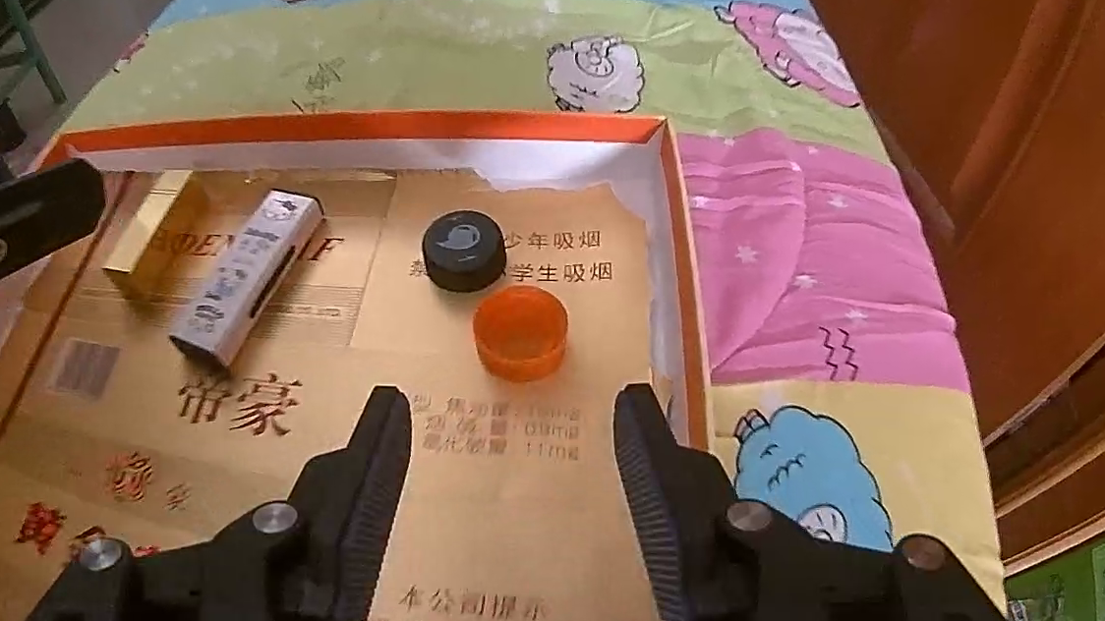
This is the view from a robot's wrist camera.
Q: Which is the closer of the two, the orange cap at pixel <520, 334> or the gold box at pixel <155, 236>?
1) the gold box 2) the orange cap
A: 2)
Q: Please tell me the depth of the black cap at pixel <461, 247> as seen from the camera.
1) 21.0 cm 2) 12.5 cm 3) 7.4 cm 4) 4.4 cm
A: 1)
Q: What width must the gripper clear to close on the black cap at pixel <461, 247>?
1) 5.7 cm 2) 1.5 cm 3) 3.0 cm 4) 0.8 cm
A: 3)
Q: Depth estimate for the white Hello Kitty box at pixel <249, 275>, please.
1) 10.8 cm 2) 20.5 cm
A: 2)
